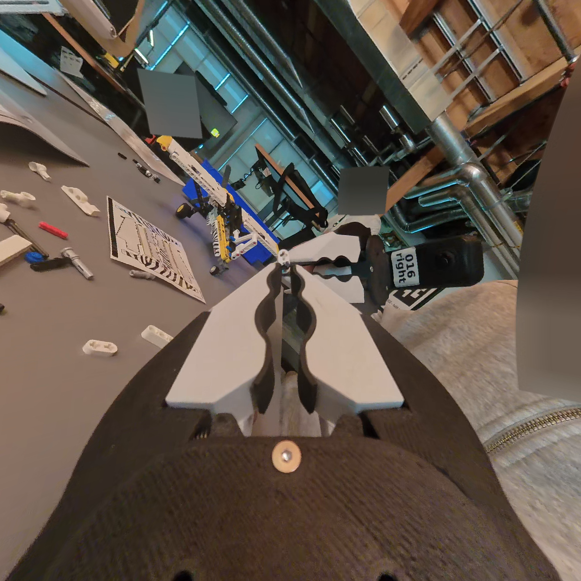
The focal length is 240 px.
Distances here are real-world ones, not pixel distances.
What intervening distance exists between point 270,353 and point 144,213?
0.360 meters

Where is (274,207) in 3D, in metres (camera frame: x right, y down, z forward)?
(-0.122, -0.637, 1.869)

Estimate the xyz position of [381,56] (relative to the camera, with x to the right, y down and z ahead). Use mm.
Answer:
(826, -2134, 2222)

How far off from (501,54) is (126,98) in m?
3.374

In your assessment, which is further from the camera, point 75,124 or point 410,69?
point 410,69

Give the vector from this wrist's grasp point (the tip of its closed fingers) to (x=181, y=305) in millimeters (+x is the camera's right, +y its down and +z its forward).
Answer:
(-108, 30, 88)

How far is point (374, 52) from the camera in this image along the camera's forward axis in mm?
2249

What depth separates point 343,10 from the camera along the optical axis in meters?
2.175

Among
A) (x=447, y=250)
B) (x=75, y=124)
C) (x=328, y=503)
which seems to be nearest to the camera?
(x=328, y=503)

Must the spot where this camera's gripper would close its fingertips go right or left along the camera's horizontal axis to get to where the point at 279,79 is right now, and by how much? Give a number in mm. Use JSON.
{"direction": "left", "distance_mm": 217}

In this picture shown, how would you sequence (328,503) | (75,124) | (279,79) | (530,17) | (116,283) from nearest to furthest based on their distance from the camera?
(328,503) → (116,283) → (75,124) → (530,17) → (279,79)

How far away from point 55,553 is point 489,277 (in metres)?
3.816

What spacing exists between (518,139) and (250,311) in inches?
157.01

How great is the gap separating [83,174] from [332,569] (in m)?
0.391

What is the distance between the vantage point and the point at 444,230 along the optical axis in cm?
393.2

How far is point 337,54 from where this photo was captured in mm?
3411

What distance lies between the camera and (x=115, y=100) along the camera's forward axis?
6.517 feet

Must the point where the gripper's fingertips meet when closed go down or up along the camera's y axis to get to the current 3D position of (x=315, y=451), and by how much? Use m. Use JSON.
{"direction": "down", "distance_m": 0.048}

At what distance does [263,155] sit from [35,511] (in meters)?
2.063

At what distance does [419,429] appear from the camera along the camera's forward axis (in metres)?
0.058

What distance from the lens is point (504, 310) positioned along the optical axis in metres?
0.260

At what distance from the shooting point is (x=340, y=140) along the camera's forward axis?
4498 mm

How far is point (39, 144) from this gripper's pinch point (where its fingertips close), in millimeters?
312

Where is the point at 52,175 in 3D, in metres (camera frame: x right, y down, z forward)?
(-0.225, -0.109, 0.230)

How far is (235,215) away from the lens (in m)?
0.435

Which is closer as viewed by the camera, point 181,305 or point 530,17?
point 181,305

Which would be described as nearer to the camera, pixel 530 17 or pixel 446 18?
pixel 530 17
